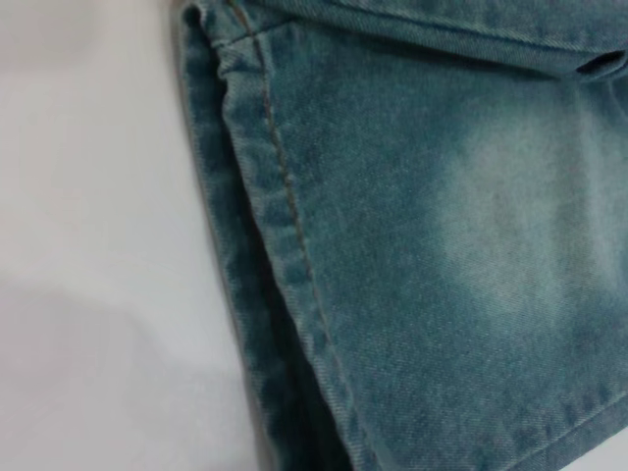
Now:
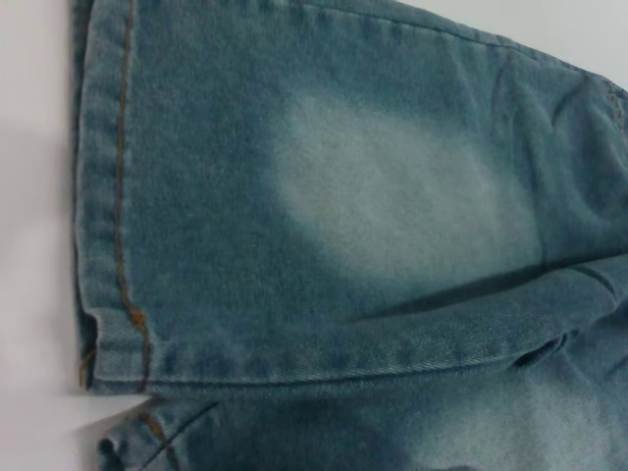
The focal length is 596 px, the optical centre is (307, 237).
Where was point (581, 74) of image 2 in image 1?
out of view
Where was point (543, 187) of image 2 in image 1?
out of view
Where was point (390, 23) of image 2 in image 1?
out of view
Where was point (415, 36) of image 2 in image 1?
out of view
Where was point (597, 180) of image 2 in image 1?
out of view
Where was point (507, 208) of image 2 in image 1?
out of view
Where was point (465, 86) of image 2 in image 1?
out of view
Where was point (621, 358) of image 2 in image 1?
out of view
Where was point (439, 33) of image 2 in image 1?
out of view
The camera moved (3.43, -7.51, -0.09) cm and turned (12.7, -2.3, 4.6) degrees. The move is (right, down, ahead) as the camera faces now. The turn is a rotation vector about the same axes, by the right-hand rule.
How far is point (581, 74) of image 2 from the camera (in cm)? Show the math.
In image 1: out of view, so can't triangulate
Estimated depth ≈ 43.4 cm
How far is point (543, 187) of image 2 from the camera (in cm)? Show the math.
In image 1: out of view, so can't triangulate
Estimated depth ≈ 36.7 cm
